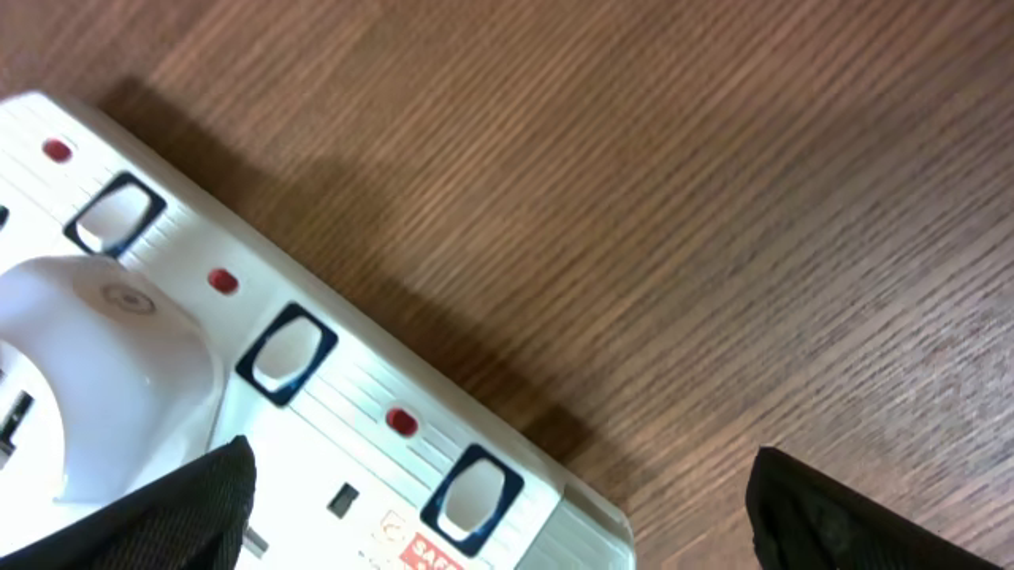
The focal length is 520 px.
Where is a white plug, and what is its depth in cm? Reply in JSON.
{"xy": [95, 364], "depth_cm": 8.9}
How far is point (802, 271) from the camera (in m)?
0.124
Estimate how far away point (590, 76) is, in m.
0.128
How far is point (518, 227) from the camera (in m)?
0.132
